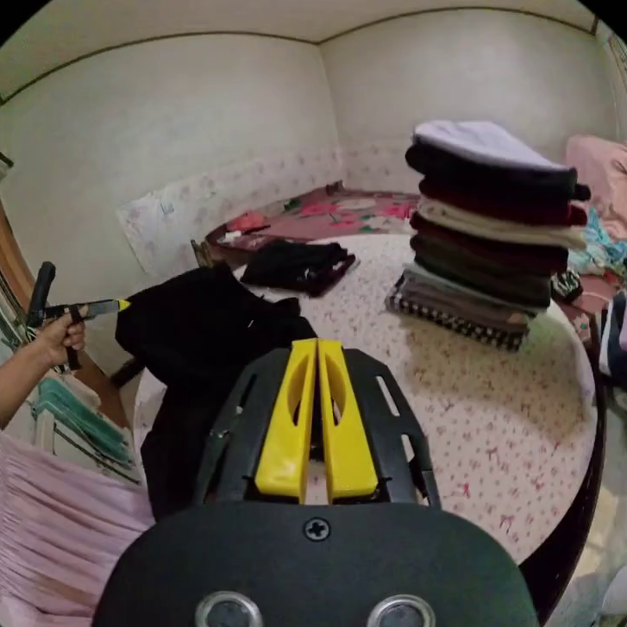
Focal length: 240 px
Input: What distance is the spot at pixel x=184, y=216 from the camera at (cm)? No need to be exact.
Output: 185
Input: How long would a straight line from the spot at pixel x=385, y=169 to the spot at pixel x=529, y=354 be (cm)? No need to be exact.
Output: 272
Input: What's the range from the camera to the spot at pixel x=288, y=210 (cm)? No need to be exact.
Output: 248
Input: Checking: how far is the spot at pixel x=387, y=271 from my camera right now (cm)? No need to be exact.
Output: 85
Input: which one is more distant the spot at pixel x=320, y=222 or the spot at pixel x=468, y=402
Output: spot at pixel x=320, y=222
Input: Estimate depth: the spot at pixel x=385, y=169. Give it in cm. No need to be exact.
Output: 249
